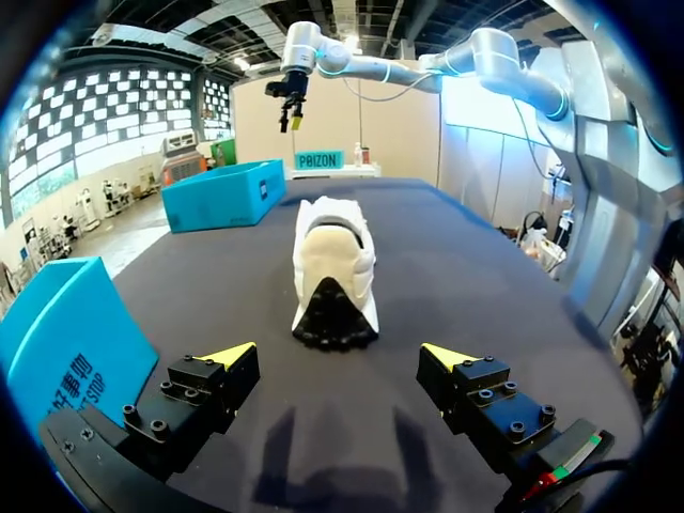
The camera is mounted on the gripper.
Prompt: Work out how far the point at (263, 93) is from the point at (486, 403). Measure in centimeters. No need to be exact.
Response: 302 centimeters

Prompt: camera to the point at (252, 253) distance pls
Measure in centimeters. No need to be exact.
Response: About 41 centimeters from the camera.

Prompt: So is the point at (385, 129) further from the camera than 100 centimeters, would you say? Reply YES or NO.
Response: YES

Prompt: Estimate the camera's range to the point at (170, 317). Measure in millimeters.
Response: Depth: 252 millimeters.

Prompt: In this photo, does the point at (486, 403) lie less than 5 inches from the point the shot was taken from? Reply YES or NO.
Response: YES

